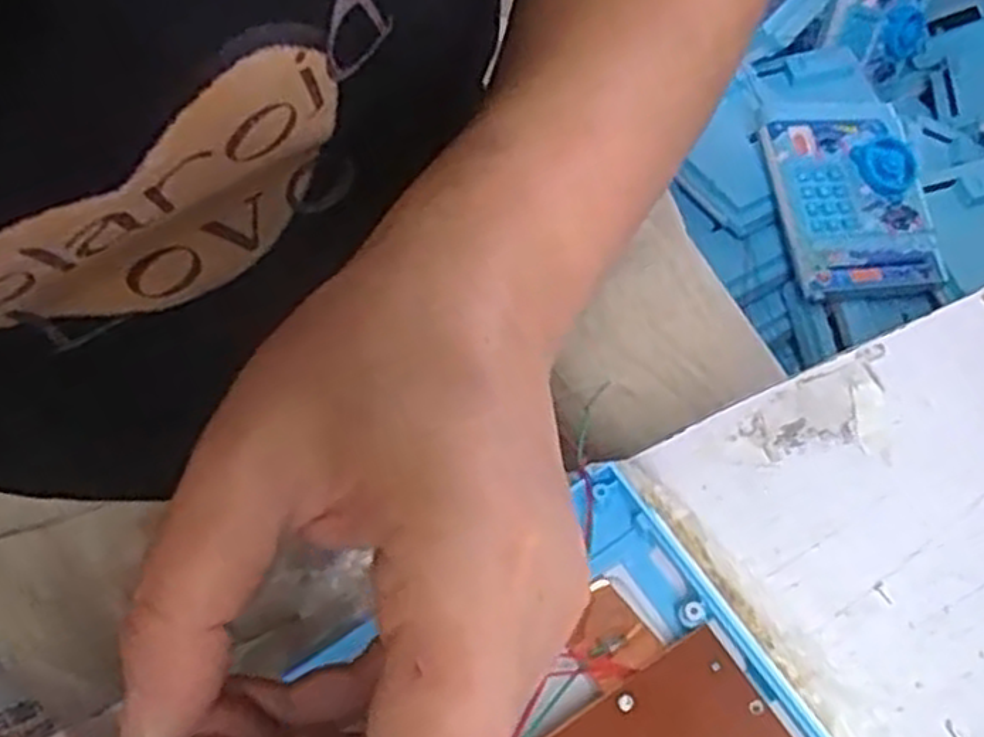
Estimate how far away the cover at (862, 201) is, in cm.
76.2
